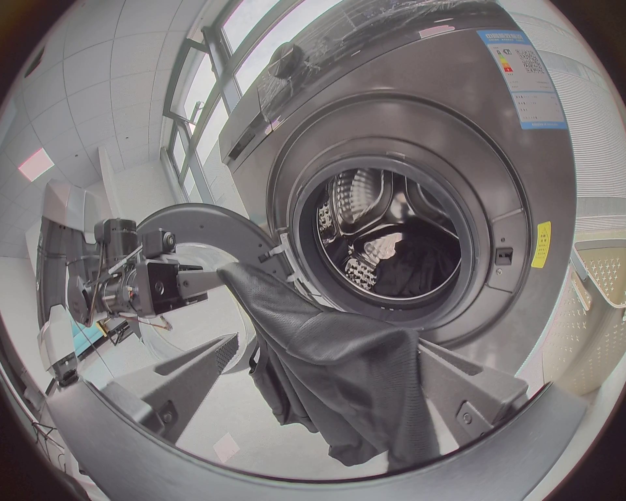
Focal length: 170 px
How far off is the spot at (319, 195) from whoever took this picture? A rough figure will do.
31 centimetres, roughly.

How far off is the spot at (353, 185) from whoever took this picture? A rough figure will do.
52 centimetres, roughly.

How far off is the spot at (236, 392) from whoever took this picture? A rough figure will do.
54 centimetres, roughly.

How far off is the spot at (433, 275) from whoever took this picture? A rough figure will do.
31 centimetres, roughly.

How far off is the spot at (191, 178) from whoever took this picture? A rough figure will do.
246 centimetres, roughly.

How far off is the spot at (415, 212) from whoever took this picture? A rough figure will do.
42 centimetres, roughly.

